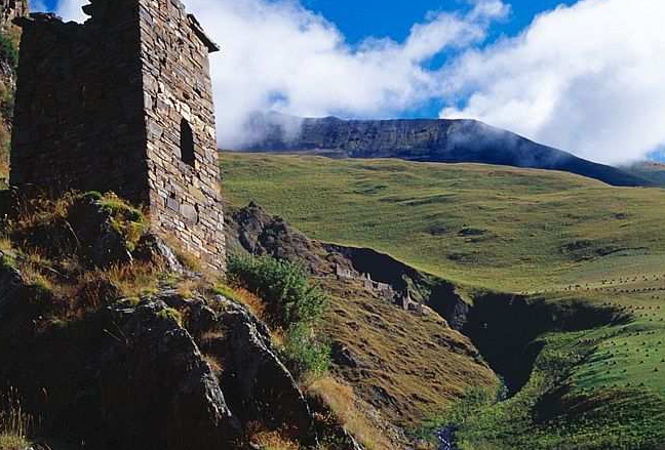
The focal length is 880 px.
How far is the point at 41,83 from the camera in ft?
55.4

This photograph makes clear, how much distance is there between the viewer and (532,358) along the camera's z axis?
243ft

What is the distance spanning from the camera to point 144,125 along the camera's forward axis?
1500cm

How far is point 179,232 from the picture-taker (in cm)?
1482

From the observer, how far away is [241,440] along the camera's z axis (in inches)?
403

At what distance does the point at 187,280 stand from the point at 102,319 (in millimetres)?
1389

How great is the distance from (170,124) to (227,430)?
23.7 ft

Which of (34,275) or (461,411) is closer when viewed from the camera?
(34,275)

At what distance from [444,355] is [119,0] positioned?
199ft

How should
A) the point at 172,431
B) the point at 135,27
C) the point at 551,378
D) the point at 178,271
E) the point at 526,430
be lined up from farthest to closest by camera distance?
the point at 551,378 > the point at 526,430 > the point at 135,27 > the point at 178,271 > the point at 172,431

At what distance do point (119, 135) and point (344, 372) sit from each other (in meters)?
39.9

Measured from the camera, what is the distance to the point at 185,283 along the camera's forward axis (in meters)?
12.1

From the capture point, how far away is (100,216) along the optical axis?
13.2 m

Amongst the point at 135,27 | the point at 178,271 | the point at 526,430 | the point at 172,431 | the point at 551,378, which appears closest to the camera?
the point at 172,431

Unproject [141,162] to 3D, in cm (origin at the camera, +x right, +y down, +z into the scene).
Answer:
(-320, -105, 1473)

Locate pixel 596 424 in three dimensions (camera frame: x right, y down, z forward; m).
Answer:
(14.83, 11.23, 49.30)

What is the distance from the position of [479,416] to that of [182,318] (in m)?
48.7

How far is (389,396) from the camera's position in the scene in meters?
55.0

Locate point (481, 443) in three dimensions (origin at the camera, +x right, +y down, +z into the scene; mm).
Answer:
(8596, 12576, 50688)

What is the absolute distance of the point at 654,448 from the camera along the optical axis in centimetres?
4349

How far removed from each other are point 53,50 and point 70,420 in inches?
352

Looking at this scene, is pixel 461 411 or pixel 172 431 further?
pixel 461 411

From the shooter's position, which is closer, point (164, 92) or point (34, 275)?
point (34, 275)
